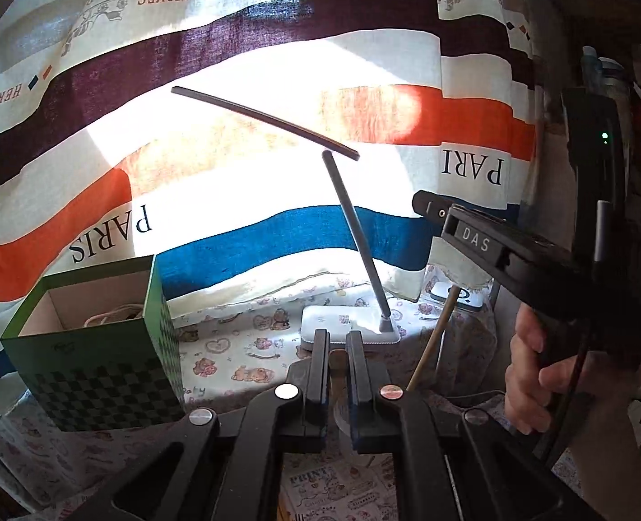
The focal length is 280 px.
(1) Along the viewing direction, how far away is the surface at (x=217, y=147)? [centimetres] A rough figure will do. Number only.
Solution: 29
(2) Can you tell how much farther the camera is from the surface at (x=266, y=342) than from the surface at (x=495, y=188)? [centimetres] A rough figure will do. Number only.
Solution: 7
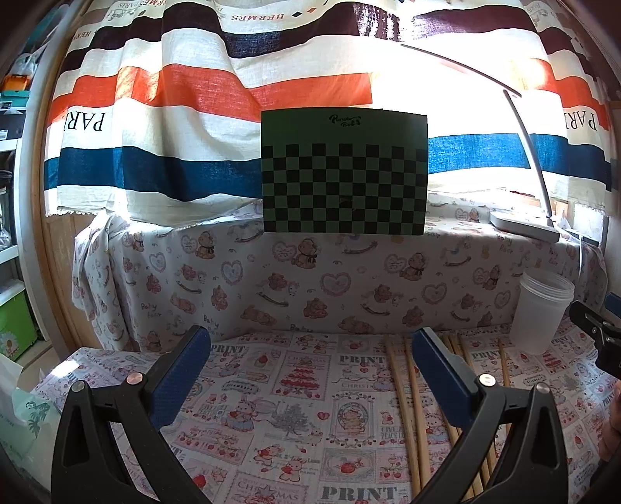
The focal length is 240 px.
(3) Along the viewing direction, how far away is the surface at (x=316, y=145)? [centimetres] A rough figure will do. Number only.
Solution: 22
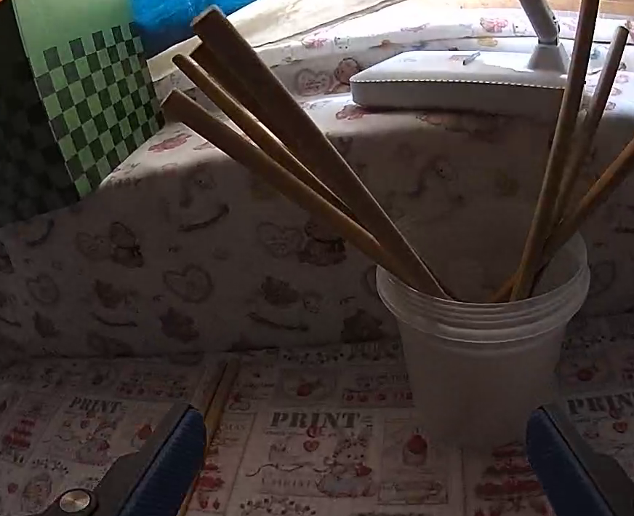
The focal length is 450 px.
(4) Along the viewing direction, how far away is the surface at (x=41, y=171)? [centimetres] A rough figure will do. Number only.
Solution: 23
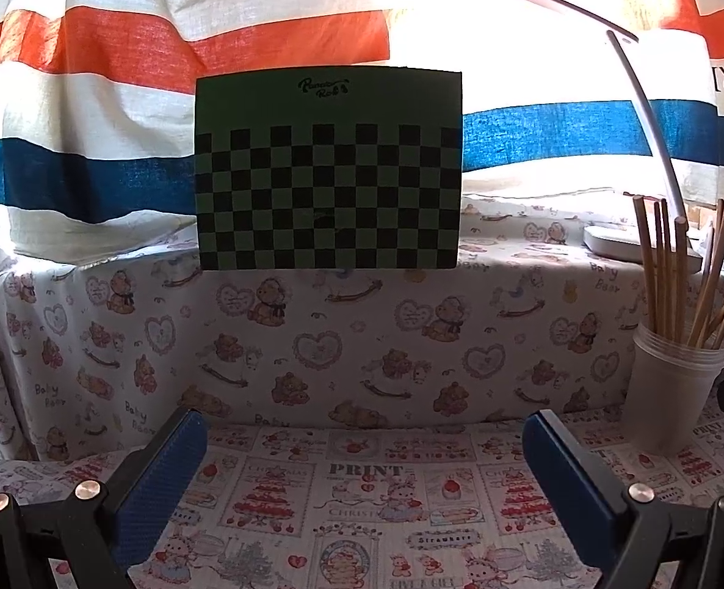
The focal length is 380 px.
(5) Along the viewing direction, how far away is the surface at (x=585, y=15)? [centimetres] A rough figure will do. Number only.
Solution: 25
